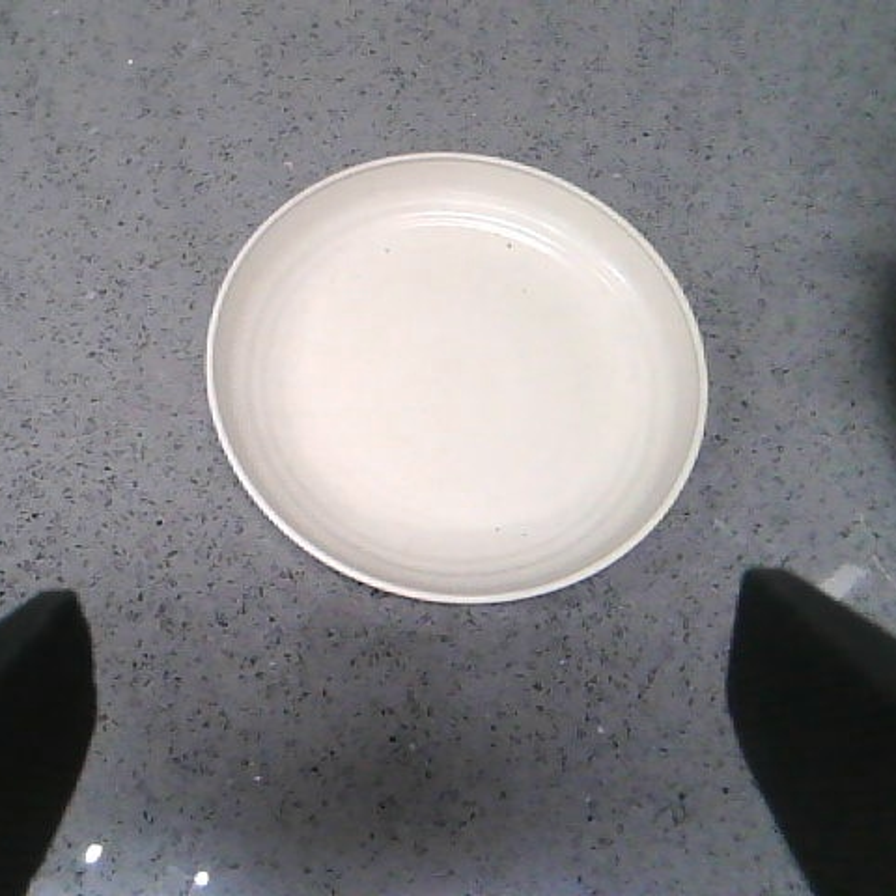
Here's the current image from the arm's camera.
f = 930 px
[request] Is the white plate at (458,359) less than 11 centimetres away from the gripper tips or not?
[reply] no
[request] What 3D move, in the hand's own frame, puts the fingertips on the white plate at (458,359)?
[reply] 2.4 centimetres to the right / 5.0 centimetres down / 26.2 centimetres forward
